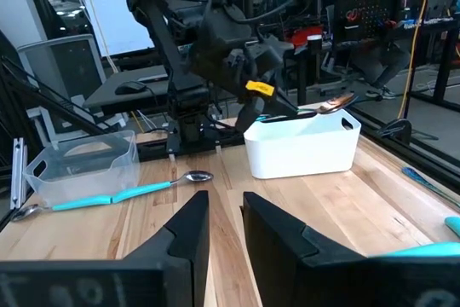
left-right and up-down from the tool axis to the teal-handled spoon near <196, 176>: 2.4 cm left, 17.5 cm down.
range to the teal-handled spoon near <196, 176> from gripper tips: 43.0 cm.
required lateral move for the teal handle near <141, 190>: Left.
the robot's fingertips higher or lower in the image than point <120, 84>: Lower.
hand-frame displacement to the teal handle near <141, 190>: 12.5 cm left, 18.9 cm down, 35.8 cm forward.
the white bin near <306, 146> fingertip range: 38.9 cm.
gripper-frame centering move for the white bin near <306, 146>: 16.1 cm right, 9.6 cm down.
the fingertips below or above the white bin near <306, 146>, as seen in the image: Below.
